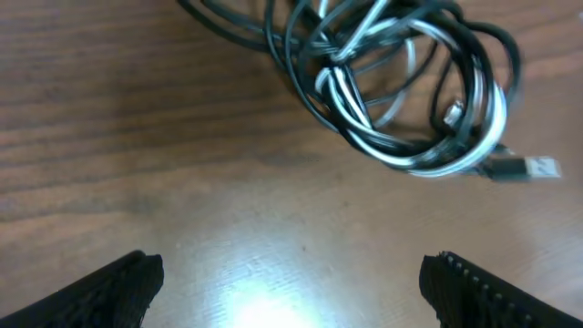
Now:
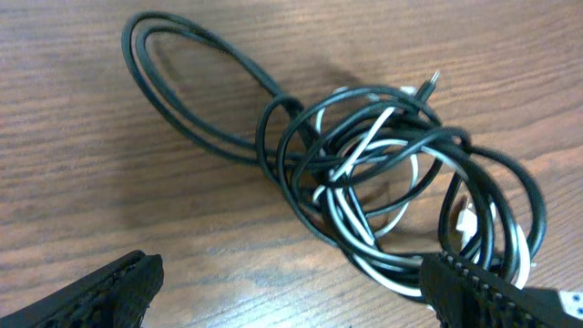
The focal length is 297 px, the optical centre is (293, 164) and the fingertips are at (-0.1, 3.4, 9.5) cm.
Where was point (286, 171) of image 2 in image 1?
[292, 55]
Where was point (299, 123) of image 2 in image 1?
[303, 6]
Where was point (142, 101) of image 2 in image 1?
out of view
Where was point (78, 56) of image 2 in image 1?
out of view
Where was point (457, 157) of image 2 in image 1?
[450, 26]
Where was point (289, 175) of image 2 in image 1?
[294, 59]
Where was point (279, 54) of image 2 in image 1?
out of view
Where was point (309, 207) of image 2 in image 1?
[312, 94]
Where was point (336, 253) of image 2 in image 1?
[337, 140]
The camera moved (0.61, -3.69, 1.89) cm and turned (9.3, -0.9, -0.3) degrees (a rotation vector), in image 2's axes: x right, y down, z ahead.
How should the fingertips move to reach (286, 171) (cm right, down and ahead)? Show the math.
In image 1: (292, 55)
Lens distortion: small
Corrected for the turn = (292, 55) rotated by (-9.3, 0.9, 0.3) degrees = (297, 107)
Parallax in y = 107 − 171 = -64 px
Pixels from centre = 107 − 164 = -57 px
Depth = (focal length × move down − pixels from centre × move ahead) / parallax = (297 × (-3.69) − (-57) × 1.89) / (-64) = (-1095.93 − (-107.73)) / (-64) = -988.2 / (-64) = 15.4 cm
Right of the camera = (x − centre x) × depth / focal length = (286 − 293) × 15.4 / 297 = -0.4 cm
Down from the camera = (y − centre y) × depth / focal length = (171 − 164) × 15.4 / 297 = 0.4 cm
From the fingertips = (right, down, depth) − fingertips = (-0.4, 0.4, 15.4) − (-0.1, 3.4, 9.5) = (-0.3, -3.0, 5.9) cm
Between the fingers? no
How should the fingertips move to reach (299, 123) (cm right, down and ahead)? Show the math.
In image 1: (303, 6)
Lens distortion: small
Corrected for the turn = (303, 6) rotated by (-9.3, 0.9, 0.3) degrees = (307, 63)
Parallax in y = 63 − 123 = -60 px
Pixels from centre = 63 − 164 = -101 px
Depth = (focal length × move down − pixels from centre × move ahead) / parallax = (297 × (-3.69) − (-101) × 1.89) / (-60) = (-1095.93 − (-190.89)) / (-60) = -905.04 / (-60) = 15.1 cm
Right of the camera = (x − centre x) × depth / focal length = (299 − 293) × 15.1 / 297 = 0.3 cm
Down from the camera = (y − centre y) × depth / focal length = (123 − 164) × 15.1 / 297 = -2.1 cm
From the fingertips = (right, down, depth) − fingertips = (0.3, -2.1, 15.1) − (-0.1, 3.4, 9.5) = (0.4, -5.5, 5.6) cm
Between the fingers? no
